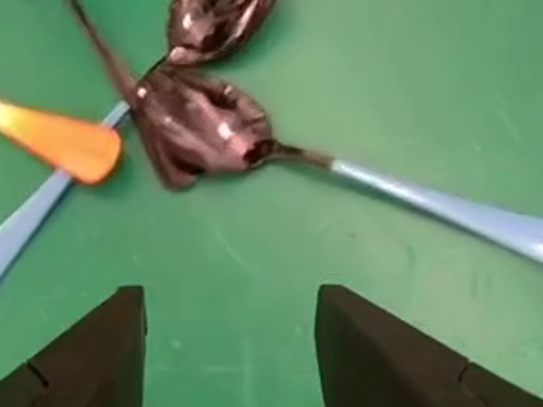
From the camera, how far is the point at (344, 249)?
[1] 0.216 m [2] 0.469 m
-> 1
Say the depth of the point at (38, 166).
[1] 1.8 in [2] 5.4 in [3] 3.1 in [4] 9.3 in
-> 4
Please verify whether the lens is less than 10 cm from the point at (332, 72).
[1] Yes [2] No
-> 2
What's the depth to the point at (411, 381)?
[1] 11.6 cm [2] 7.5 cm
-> 2
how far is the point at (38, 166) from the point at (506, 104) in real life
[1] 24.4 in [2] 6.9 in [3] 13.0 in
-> 2
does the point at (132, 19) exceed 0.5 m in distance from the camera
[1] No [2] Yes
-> 1
